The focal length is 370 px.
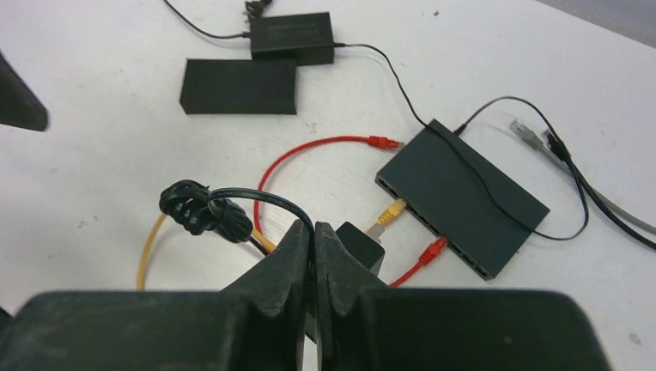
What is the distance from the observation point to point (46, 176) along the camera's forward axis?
427mm

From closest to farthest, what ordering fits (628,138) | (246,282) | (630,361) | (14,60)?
(246,282), (630,361), (628,138), (14,60)

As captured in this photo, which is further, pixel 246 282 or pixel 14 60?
pixel 14 60

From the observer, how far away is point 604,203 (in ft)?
1.392

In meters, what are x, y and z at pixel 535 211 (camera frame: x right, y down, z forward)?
(0.217, 0.028, 0.395)

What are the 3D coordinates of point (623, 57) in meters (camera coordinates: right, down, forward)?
(0.397, -0.173, 0.504)

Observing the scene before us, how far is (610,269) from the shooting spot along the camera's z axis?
1.310 ft

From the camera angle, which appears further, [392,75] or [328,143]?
[392,75]

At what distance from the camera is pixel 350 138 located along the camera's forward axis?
0.448m

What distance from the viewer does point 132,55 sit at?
19.41 inches

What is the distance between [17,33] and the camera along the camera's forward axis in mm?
505

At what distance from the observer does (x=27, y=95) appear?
0.689 feet

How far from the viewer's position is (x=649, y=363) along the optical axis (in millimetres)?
367

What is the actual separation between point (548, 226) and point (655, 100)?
0.790 ft

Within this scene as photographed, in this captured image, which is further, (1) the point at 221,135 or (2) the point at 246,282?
(1) the point at 221,135

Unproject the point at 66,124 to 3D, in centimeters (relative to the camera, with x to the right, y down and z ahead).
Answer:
(-32.8, -7.6, 45.3)

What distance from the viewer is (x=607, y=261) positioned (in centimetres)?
40.2

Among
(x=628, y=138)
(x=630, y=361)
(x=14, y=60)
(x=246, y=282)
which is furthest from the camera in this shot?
(x=14, y=60)

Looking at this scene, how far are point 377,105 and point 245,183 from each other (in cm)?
19.0

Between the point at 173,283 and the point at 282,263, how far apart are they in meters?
0.338

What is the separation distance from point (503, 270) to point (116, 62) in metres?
0.543

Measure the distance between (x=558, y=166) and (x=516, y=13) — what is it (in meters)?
0.239

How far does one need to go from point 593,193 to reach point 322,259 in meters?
0.437
